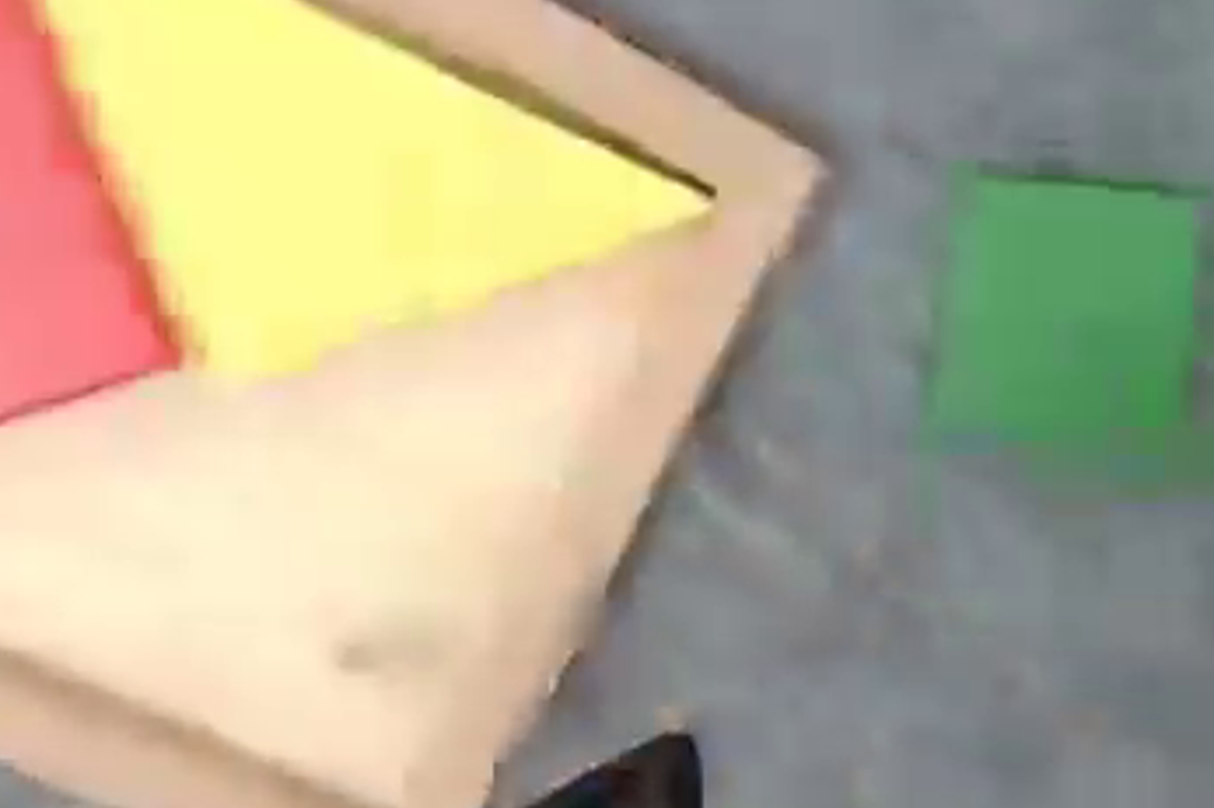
**Question:** Tell me the width of the green square at 1061,313 in the real world.
**Answer:** 1.6 inches

